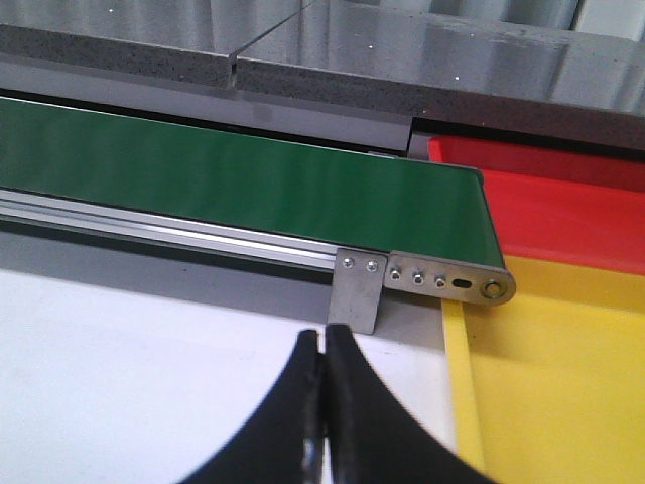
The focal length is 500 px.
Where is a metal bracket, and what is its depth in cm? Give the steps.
Position in the image: (357, 286)
Edges: (333, 286), (379, 295)
Apparent size = sqrt((379 - 333)^2 + (295 - 286)^2) = 47 px
Real size ≈ 3.2 cm
Distance from the camera = focal length * real size / apparent size = 500 * 3.2 / 47 = 34.0 cm
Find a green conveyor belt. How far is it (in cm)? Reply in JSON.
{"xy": [339, 197], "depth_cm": 37.4}
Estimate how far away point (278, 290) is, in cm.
38.3
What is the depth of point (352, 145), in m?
0.64
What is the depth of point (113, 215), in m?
0.33
